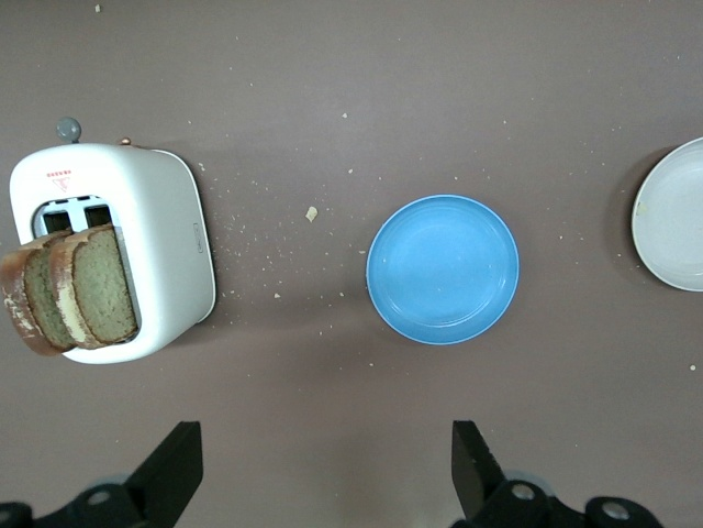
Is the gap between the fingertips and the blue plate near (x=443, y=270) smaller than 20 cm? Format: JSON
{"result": false}
